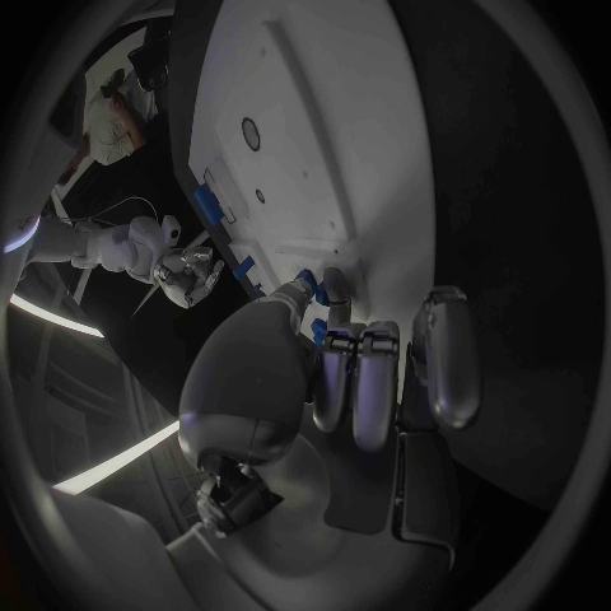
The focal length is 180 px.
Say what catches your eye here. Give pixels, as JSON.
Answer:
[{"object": "pegs", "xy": [321, 290]}]

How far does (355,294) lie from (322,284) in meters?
0.04

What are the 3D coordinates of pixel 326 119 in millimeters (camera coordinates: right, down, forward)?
(10, -81, 73)

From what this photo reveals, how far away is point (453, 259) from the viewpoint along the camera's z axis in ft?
0.24

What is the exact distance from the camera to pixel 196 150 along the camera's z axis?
20.6 cm

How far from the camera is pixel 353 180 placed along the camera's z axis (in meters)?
0.09

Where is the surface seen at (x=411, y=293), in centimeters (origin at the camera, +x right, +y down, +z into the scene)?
(7.1, -0.7, 10.8)

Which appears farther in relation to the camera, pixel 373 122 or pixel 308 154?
pixel 308 154

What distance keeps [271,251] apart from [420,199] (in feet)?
0.66

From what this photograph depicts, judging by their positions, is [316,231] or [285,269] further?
[285,269]

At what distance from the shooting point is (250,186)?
0.501ft

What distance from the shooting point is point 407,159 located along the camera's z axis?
2.41 inches

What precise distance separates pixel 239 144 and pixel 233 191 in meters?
0.08

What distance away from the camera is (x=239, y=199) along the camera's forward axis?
0.20 m

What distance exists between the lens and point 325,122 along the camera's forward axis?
7.5 cm

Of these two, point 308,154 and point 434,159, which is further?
point 308,154

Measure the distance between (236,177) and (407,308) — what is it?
0.699 ft

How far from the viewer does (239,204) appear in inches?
7.83
